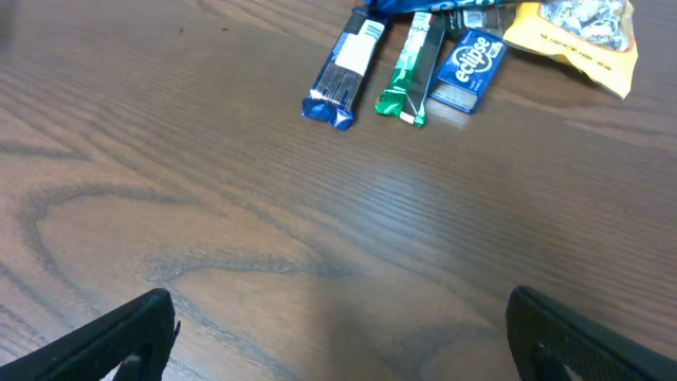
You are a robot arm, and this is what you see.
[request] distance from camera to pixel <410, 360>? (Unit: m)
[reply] It's about 0.175 m away.
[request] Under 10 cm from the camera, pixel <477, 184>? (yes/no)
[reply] no
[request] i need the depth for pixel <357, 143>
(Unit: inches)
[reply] About 9.7 in.
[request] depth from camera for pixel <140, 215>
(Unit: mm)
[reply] About 209 mm from the camera.
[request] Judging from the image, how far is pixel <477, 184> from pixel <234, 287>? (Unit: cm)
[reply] Approximately 16.9 cm.
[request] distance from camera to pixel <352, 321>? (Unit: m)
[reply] Maybe 0.184 m.
